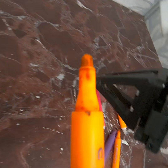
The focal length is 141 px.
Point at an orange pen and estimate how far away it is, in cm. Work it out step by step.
Location: (86, 127)
Opposite edges: (70, 137), (104, 137)
Apparent size = 104 − 70 = 34 px
Real size ≈ 1.4 cm
Distance from the camera = focal length × real size / apparent size = 141 × 1.4 / 34 = 5.8 cm
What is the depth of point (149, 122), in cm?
13.8
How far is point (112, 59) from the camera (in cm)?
48.8
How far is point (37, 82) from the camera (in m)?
0.310
